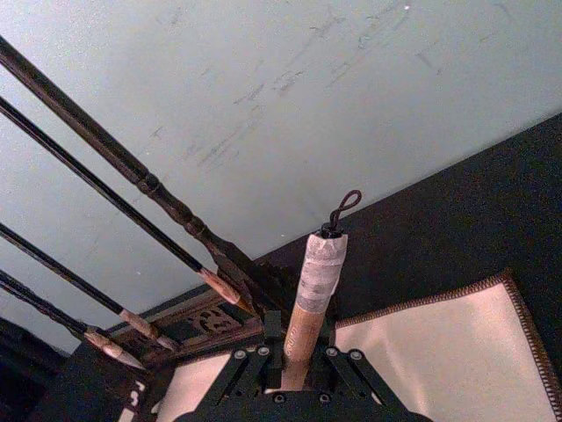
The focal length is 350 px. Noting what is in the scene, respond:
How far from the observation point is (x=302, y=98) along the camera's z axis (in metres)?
0.346

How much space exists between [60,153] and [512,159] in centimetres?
35.2

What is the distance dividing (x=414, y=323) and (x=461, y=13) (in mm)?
247

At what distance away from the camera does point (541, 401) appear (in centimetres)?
18.0

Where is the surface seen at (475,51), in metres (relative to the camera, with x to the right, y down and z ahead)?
(0.166, -0.135, 0.290)

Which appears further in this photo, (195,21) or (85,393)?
(85,393)

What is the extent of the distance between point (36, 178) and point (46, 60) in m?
0.205

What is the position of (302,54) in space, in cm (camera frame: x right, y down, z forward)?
(2.2, -14.5, 31.9)

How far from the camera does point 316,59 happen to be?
320mm

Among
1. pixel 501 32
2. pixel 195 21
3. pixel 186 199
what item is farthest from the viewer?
pixel 186 199

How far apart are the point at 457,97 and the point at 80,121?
1.011ft

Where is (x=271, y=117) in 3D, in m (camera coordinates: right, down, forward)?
(-0.008, -0.100, 0.367)

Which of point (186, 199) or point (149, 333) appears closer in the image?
point (149, 333)

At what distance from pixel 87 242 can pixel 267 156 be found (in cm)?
38.3

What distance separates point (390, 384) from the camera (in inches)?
9.58

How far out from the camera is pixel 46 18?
344 millimetres

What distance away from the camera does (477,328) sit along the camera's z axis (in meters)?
0.226

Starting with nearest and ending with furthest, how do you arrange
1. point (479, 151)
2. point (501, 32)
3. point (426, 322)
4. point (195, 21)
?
point (426, 322), point (501, 32), point (195, 21), point (479, 151)

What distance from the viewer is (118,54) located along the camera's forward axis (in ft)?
1.162

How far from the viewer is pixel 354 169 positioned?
0.389m

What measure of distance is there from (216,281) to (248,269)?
0.080ft

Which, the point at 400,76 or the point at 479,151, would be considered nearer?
the point at 400,76

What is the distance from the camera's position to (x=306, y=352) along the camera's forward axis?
14.0 centimetres
